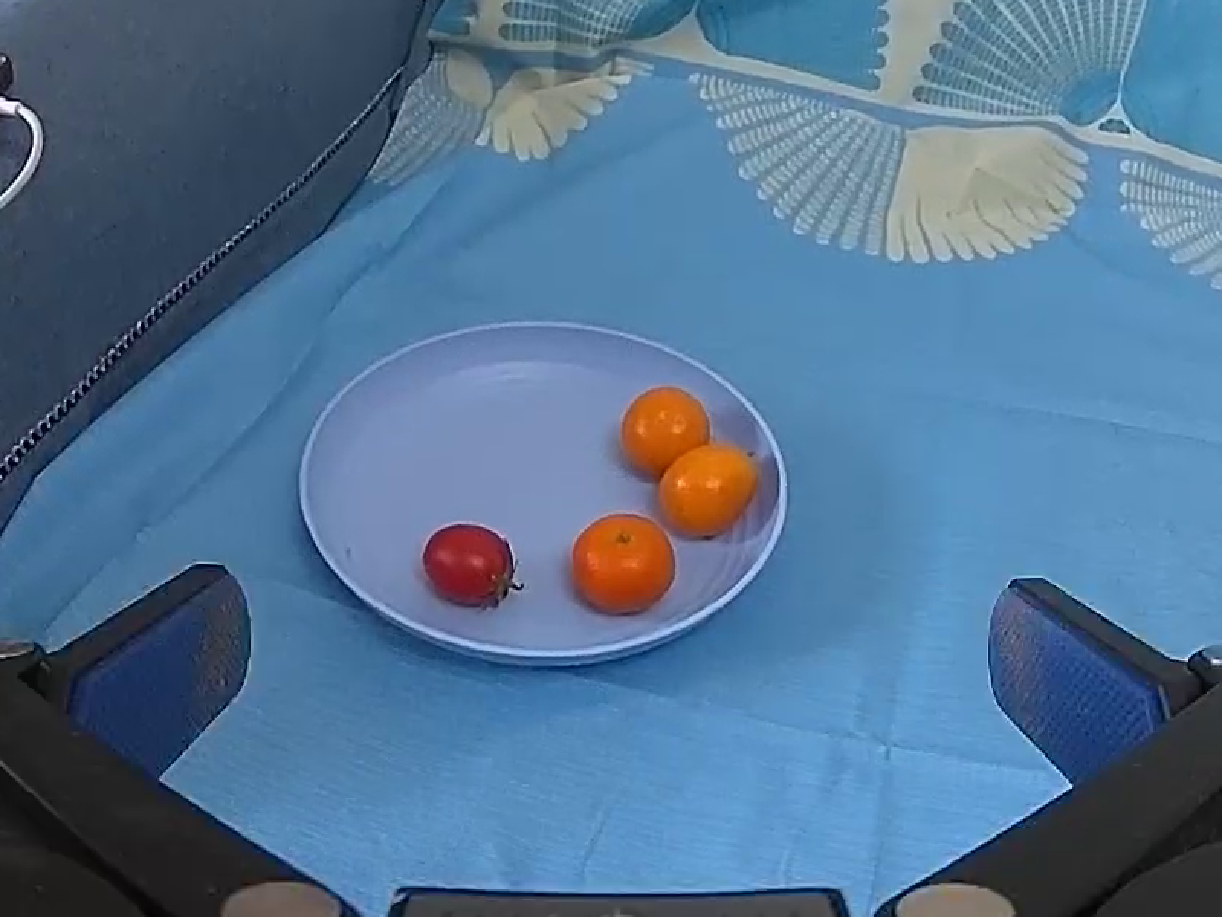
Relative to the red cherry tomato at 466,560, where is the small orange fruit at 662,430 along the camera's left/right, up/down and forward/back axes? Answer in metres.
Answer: Right 0.073 meters / up 0.042 meters / forward 0.059 meters.
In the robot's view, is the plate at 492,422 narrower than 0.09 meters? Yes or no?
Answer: No.
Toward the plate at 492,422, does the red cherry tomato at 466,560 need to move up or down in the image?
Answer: Up.
